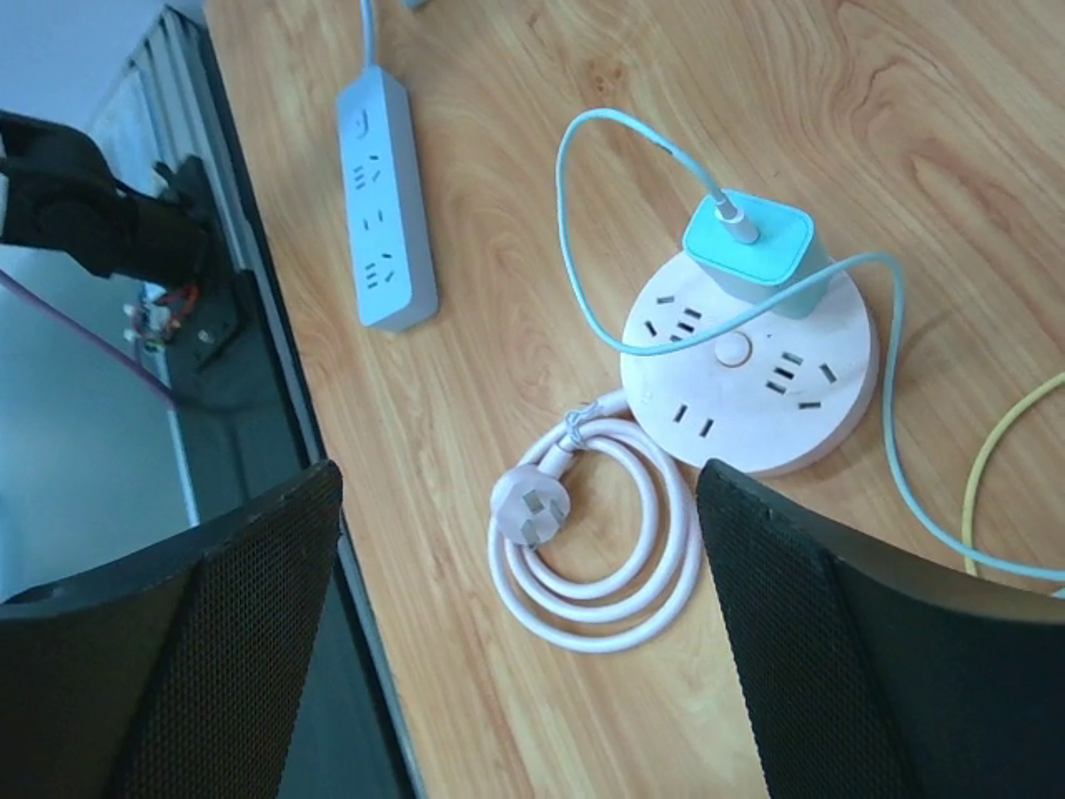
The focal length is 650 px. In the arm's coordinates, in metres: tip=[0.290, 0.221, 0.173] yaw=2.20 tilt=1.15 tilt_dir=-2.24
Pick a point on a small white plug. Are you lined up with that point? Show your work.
Small white plug: pixel (530, 500)
Going straight down, the gripper lands at: (710, 507)
Error right in the image: about -0.076 m
Error up in the image: about 0.005 m
Image right, in the arm's axes = (cos(yaw), sin(yaw)) = (cos(2.20), sin(2.20)) = (-0.589, 0.808)
Image up, in the arm's axes = (-sin(yaw), cos(yaw)) = (-0.808, -0.589)
Move = error right * image right + error up * image up = -0.076 * (-0.589, 0.808) + 0.005 * (-0.808, -0.589) = (0.041, -0.064) m
Target = tip + move = (0.290, 0.221) + (0.041, -0.064) = (0.331, 0.157) m
Distance to move = sqrt(0.041^2 + (-0.064)^2) = 0.076 m
Lined up (within 0.02 m)? 0.076 >= 0.02, so no
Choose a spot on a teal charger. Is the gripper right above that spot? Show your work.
Teal charger: pixel (786, 253)
Going straight down, the gripper lands at: (710, 507)
Error right in the image: about 0.051 m
Error up in the image: about 0.078 m
Image right, in the arm's axes = (cos(yaw), sin(yaw)) = (cos(2.20), sin(2.20)) = (-0.589, 0.808)
Image up, in the arm's axes = (-sin(yaw), cos(yaw)) = (-0.808, -0.589)
Move = error right * image right + error up * image up = 0.051 * (-0.589, 0.808) + 0.078 * (-0.808, -0.589) = (-0.093, -0.005) m
Target = tip + move = (0.290, 0.221) + (-0.093, -0.005) = (0.197, 0.216) m
Distance to move = sqrt((-0.093)^2 + (-0.005)^2) = 0.093 m
Lined up (within 0.02 m)? 0.093 >= 0.02, so no
